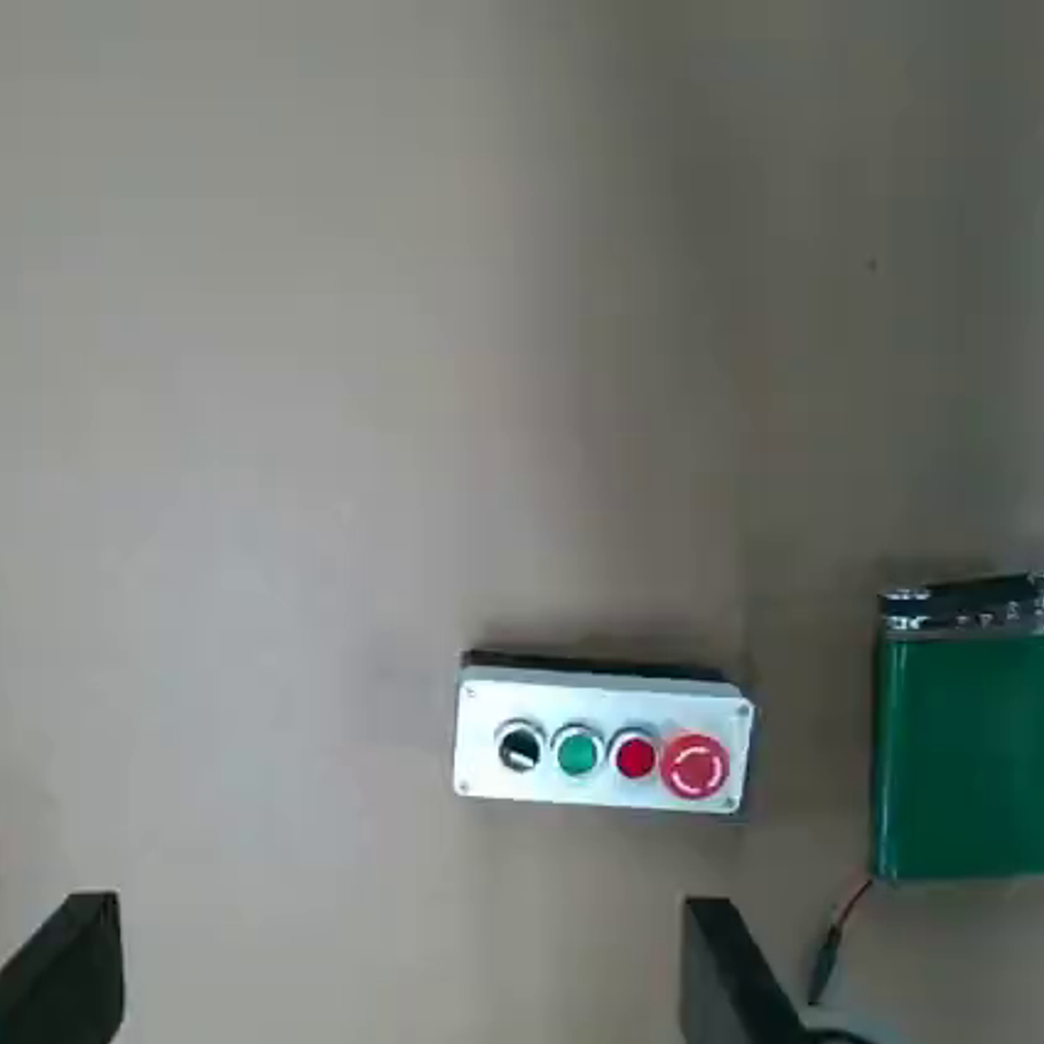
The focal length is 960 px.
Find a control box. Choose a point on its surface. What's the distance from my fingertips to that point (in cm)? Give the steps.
Where the fingertips would meet: pixel (408, 912), depth ≈ 15.6 cm
Control box: pixel (605, 740), depth ≈ 54.9 cm
Forward = object depth - fingertip depth = 54.9 - 15.6 = 39.3 cm
Right of the fingertips ≈ 9.3 cm
Down from the fingertips ≈ 2.8 cm
Total distance = √(forward² + right² + down²) = √(39.3² + 9.3² + 2.8²) = 40.5 cm
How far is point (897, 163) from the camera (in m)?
0.555
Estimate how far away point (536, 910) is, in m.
0.647
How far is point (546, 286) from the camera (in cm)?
56.7
